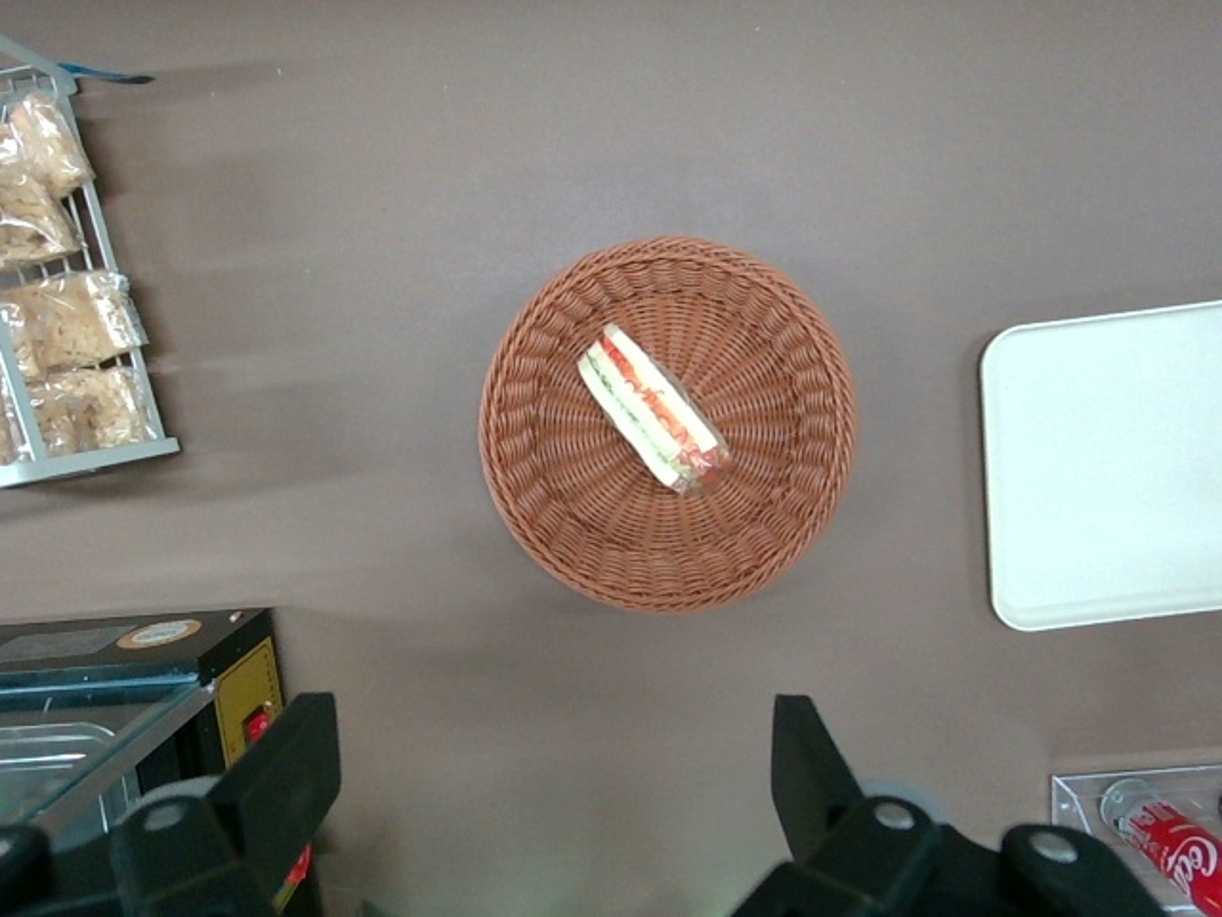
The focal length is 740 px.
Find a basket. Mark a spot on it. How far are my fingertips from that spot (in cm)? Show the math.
Where the fingertips would meet: at (561, 705), depth ≈ 16.3 cm
Basket: at (537, 497), depth ≈ 61.8 cm
Ahead = object depth - fingertip depth = 61.8 - 16.3 = 45.5 cm
Right of the fingertips ≈ -5.3 cm
Down from the fingertips ≈ -2.8 cm
Straight-line distance = √(ahead² + right² + down²) = √(45.5² + (-5.3)² + (-2.8)²) = 45.9 cm
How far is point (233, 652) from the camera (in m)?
0.59
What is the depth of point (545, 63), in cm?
59.0
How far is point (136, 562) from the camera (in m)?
0.66
